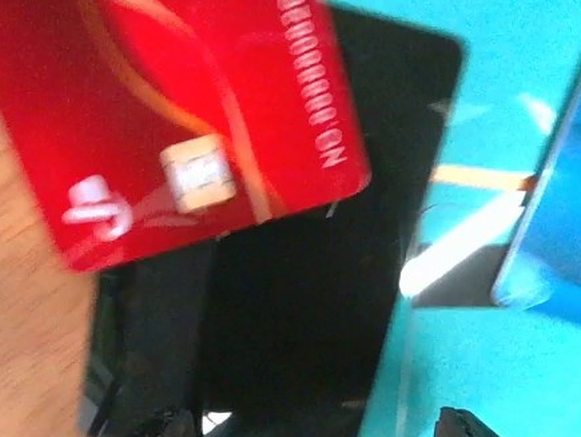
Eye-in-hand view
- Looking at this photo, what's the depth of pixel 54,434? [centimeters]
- Around 9.8 cm.
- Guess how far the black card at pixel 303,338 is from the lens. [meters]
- 0.096 m, roughly.
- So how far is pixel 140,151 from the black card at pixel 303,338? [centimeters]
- That's roughly 4.4 cm.
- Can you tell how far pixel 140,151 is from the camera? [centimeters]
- About 8.6 cm.
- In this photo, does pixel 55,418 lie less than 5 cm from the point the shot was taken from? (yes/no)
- No.
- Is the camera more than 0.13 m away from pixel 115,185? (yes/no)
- No.
